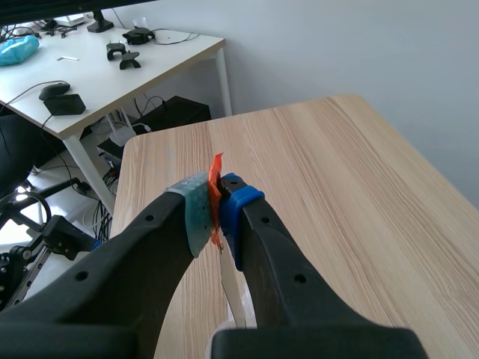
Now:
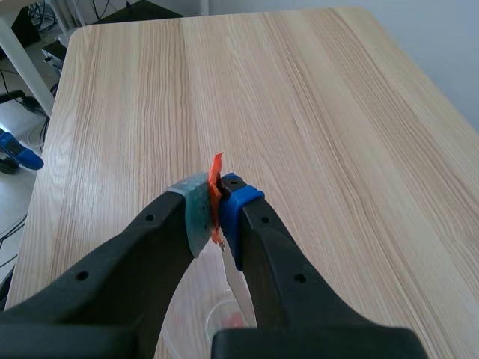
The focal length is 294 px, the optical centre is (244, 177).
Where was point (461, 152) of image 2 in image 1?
[450, 216]
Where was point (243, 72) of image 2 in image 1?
[259, 163]
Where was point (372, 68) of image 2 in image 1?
[367, 147]
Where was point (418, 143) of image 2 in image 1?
[411, 211]
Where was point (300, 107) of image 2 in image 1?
[307, 188]
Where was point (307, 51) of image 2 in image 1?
[311, 138]
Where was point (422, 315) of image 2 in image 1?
out of view
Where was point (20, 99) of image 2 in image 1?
[76, 185]
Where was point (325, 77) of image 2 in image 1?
[327, 160]
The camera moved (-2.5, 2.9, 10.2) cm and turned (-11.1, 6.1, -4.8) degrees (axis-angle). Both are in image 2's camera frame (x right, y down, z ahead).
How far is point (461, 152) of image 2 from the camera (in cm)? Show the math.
Match in image 1: (450, 216)
Lens distortion: small
Corrected for the turn = (450, 216) rotated by (11.1, -6.1, 4.8) degrees = (403, 173)
Disparity in x = 403 − 461 = -58 px
Pixels from centre = 403 − 244 = 159 px
Depth = (focal length × move right − pixels from centre × move ahead) / disparity = (294 × (-2.5) − 159 × 10.2) / (-58) = (-735 − 1621.8) / (-58) = -2356.8 / (-58) = 40.6 cm
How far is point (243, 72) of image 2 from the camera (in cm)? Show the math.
Match in image 1: (259, 163)
Lens distortion: small
Corrected for the turn = (259, 163) rotated by (11.1, -6.1, 4.8) degrees = (231, 105)
Disparity in y = 105 − 72 = 33 px
Pixels from centre = 105 − 177 = -72 px
Depth = (focal length × move down − pixels from centre × move ahead) / disparity = (294 × 2.9 − (-72) × 10.2) / 33 = (852.6 − (-734.4)) / 33 = 1587 / 33 = 48.1 cm
